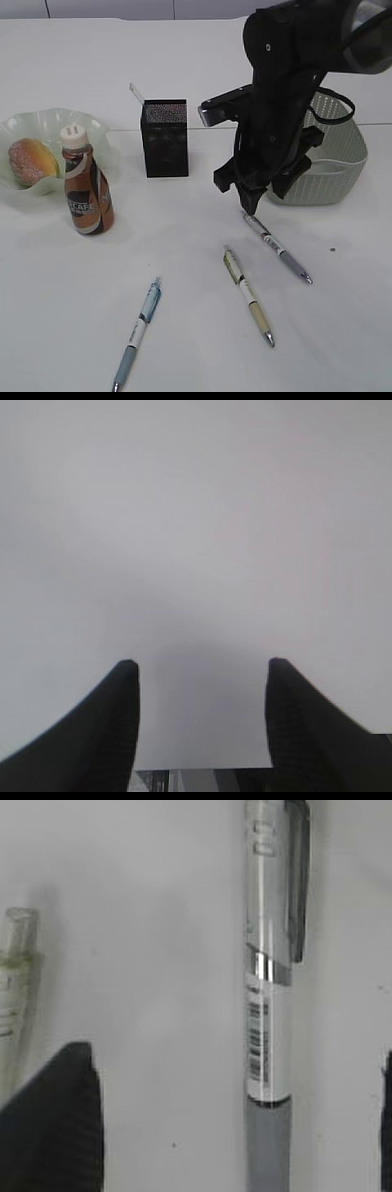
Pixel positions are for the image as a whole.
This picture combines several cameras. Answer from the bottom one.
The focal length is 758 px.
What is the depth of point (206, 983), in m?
0.196
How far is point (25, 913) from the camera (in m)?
0.185
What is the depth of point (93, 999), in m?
0.195
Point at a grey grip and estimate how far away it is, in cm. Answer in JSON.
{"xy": [268, 1166], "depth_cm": 20.0}
